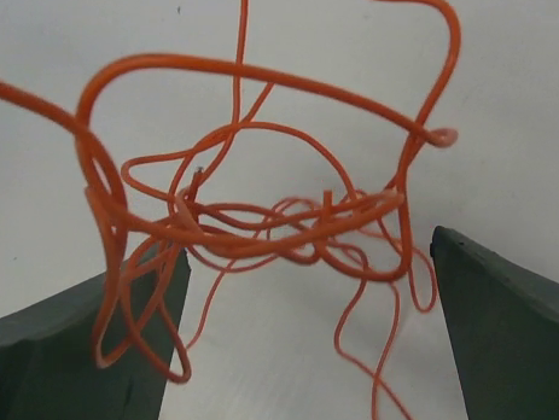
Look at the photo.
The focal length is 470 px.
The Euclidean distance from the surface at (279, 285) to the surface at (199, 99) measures 126mm.
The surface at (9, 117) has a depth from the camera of 359mm.
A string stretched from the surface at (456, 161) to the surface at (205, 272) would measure 141mm.
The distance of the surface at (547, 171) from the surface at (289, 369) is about 149mm.
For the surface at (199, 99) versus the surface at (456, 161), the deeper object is the surface at (199, 99).
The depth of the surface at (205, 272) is 258mm.
